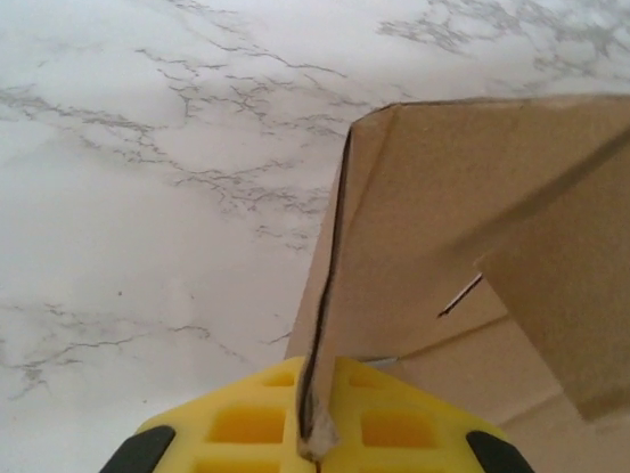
The photo places pixel [129, 312] at a depth of 8 inches.
Measured from the camera, pixel [63, 366] is 7 inches away.
Seen from the camera, pixel [59, 60] lies at a depth of 9 inches.
